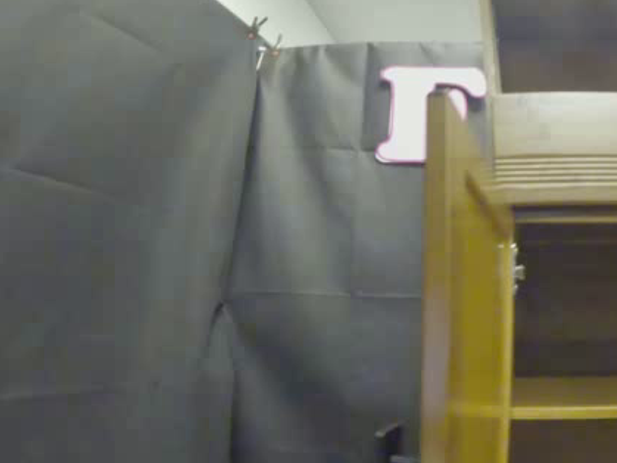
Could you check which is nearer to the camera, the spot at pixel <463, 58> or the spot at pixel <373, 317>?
spot at pixel <373, 317>
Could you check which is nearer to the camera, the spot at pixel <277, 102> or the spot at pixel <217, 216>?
spot at pixel <217, 216>
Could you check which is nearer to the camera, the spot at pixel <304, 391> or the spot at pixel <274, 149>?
spot at pixel <304, 391>
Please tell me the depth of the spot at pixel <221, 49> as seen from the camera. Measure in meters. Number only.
1.25
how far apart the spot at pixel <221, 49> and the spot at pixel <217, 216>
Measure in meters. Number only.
0.56
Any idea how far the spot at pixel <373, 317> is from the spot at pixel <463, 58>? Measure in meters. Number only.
0.87
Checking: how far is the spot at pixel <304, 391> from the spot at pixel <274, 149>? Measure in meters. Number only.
0.69
